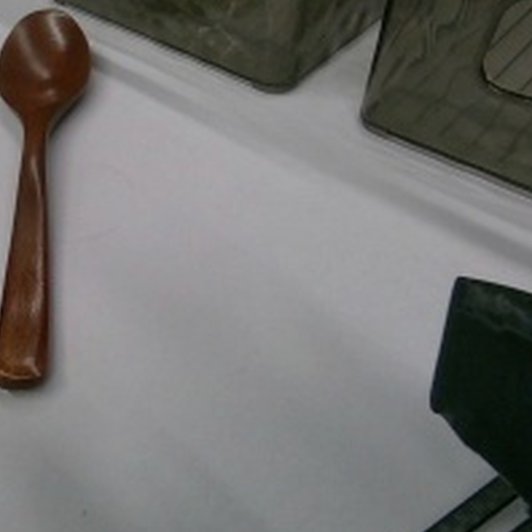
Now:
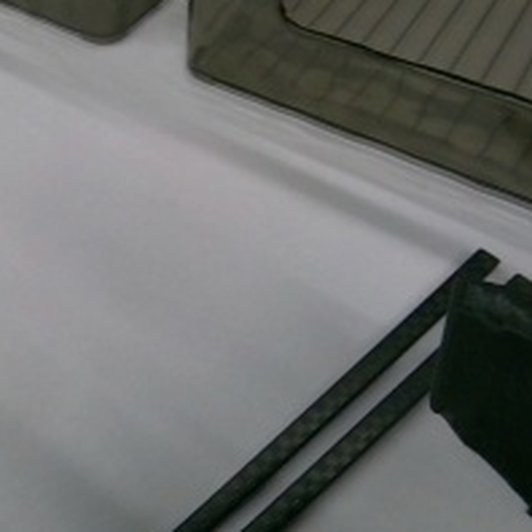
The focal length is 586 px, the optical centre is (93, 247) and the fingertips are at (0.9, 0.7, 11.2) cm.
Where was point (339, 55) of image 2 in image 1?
[528, 113]
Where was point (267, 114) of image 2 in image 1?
[446, 170]
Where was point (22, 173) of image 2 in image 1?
[201, 207]
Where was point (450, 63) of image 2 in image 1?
out of view
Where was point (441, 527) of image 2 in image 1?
out of view
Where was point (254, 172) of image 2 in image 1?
[434, 225]
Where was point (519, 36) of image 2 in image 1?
out of view
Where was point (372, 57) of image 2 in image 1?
out of view
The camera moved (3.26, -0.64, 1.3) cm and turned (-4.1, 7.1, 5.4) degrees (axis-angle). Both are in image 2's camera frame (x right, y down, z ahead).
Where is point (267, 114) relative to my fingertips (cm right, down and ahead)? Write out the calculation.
In image 1: (446, 170)
Lens distortion: small
With the camera's turn undone = (446, 170) rotated by (4.1, -7.1, -5.4) degrees = (347, 105)
Shift in x = 347 - 267 = 80 px
Pixels from centre = 347 - 93 = 254 px
Depth = (focal length * move right - pixels from centre * move ahead) / shift = (586 * 3.26 - 254 * 1.3) / 80 = (1910.36 - 330.2) / 80 = 1580.16 / 80 = 19.8 cm
Right of the camera = (x - centre x) * depth / focal length = (267 - 93) * 19.8 / 586 = 5.9 cm
Down from the camera = (y - centre y) * depth / focal length = (114 - 247) * 19.8 / 586 = -4.5 cm
Offset = (right, down, depth) - fingertips = (5.9, -4.5, 19.8) - (0.9, 0.7, 11.2) = (5.0, -5.2, 8.6) cm
Is that point where the fingertips would close? no
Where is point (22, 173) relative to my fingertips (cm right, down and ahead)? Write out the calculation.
In image 1: (201, 207)
Lens distortion: small
With the camera's turn undone = (201, 207) rotated by (4.1, -7.1, -5.4) degrees = (122, 159)
Shift in x = 122 - 22 = 100 px
Pixels from centre = 122 - 93 = 29 px
Depth = (focal length * move right - pixels from centre * move ahead) / shift = (586 * 3.26 - 29 * 1.3) / 100 = (1910.36 - 37.7) / 100 = 1872.66 / 100 = 18.7 cm
Right of the camera = (x - centre x) * depth / focal length = (22 - 93) * 18.7 / 586 = -2.3 cm
Down from the camera = (y - centre y) * depth / focal length = (173 - 247) * 18.7 / 586 = -2.4 cm
Offset = (right, down, depth) - fingertips = (-2.3, -2.4, 18.7) - (0.9, 0.7, 11.2) = (-3.2, -3.1, 7.5) cm
Is that point where the fingertips would close? no
